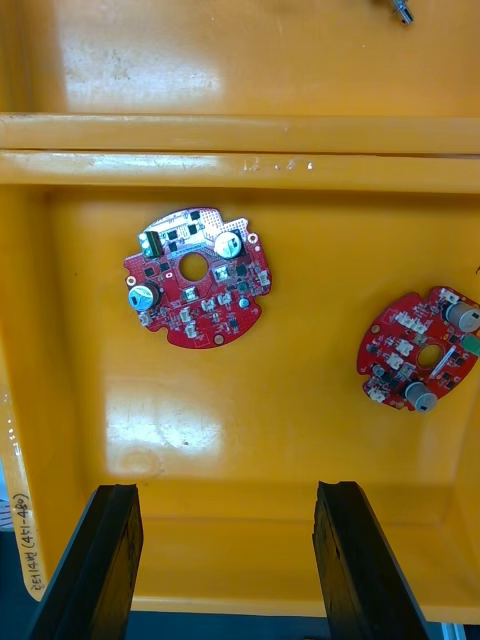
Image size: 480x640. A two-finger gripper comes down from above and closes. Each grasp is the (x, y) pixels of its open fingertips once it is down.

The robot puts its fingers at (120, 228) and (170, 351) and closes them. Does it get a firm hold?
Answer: Yes

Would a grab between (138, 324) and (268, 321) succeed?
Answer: Yes

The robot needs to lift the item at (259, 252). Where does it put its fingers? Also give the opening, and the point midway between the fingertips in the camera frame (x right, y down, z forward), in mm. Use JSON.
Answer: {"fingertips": [[147, 219], [166, 348]], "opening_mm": 89, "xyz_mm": [-48, -15, 261]}

